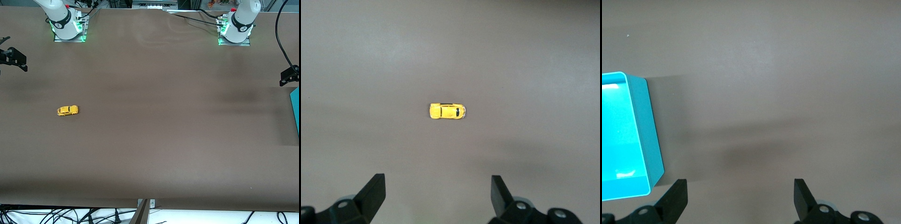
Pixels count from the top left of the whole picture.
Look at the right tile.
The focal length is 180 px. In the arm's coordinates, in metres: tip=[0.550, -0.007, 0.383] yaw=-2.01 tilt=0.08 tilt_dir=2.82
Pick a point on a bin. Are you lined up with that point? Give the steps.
Bin: pixel (646, 135)
Spot straight below the gripper: (748, 112)
Gap right in the image ≈ -0.274 m
Gap up in the image ≈ -0.046 m
Image right, in the arm's axes = (cos(yaw), sin(yaw)) = (cos(-2.01), sin(-2.01)) = (-0.425, -0.905)
Image up, in the arm's axes = (-sin(yaw), cos(yaw)) = (0.905, -0.425)
Move = gap right × image right + gap up × image up = -0.274 × (-0.425, -0.905) + (-0.046) × (0.905, -0.425) = (0.075, 0.268) m
Goal = tip + move = (0.550, -0.007) + (0.075, 0.268) = (0.625, 0.261) m
Length of the move = √(0.075² + 0.268²) = 0.278 m
Lined up (within 0.02 m)? 0.278 ≥ 0.02, so no
